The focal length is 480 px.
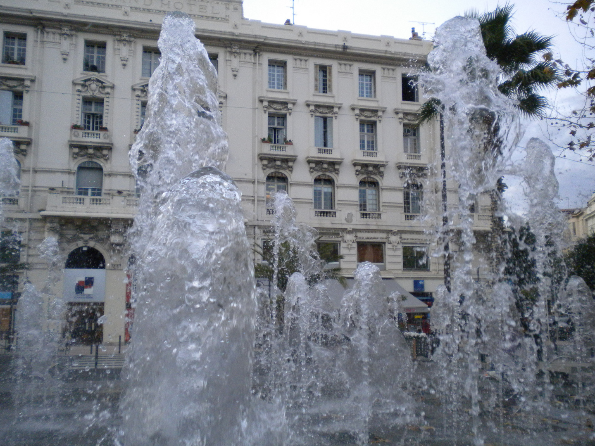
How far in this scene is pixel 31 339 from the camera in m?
12.3

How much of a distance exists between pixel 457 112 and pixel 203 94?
168 inches

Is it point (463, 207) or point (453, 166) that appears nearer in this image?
point (463, 207)

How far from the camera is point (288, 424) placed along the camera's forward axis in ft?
18.7

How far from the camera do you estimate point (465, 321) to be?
14820mm

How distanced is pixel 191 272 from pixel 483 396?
6242 mm

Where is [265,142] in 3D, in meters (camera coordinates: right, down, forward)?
(-1.47, -3.65, 21.91)

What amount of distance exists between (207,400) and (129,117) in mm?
20012

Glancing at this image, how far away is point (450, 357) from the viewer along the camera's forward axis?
13461mm

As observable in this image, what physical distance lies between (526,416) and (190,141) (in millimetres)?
6286

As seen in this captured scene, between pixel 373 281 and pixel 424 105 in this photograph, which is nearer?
pixel 373 281

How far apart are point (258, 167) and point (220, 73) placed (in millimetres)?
4739

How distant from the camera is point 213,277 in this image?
3.49 metres

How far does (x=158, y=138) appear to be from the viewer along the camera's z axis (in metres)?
8.06

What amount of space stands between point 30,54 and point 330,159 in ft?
44.5

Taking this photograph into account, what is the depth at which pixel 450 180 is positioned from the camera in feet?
78.1

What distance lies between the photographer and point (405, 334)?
48.0ft

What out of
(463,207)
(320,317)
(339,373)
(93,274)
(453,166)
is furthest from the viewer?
(93,274)

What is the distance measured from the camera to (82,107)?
20953 mm

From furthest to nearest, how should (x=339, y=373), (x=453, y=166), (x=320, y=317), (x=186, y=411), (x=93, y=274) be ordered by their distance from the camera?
(x=93, y=274) > (x=320, y=317) > (x=339, y=373) > (x=453, y=166) > (x=186, y=411)

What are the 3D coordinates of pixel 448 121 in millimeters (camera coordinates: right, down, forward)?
(2675, -1799, 8516)

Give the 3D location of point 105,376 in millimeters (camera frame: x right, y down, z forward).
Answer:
(-4324, 3460, 10836)

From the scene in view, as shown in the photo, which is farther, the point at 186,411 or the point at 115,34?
the point at 115,34
